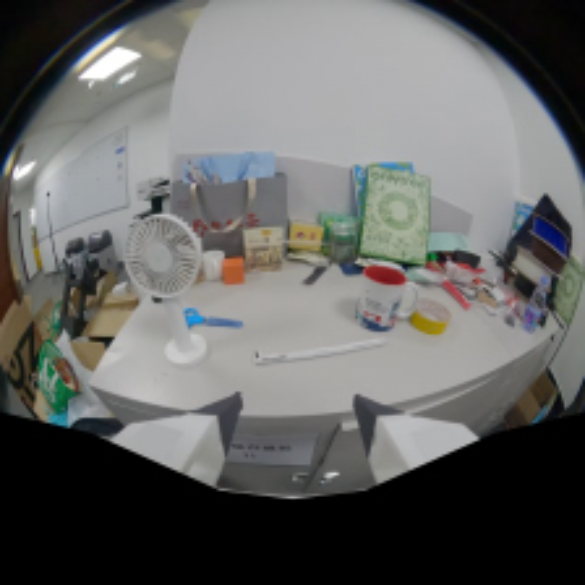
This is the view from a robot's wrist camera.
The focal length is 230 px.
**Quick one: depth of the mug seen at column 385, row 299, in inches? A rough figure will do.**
14 in.

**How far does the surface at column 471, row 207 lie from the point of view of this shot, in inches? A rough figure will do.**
28 in.

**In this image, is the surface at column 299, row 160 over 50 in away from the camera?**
No.

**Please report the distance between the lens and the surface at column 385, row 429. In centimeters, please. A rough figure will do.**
8 cm.

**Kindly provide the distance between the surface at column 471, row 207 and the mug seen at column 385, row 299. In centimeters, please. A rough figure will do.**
83 cm.

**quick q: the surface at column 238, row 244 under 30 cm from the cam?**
No.

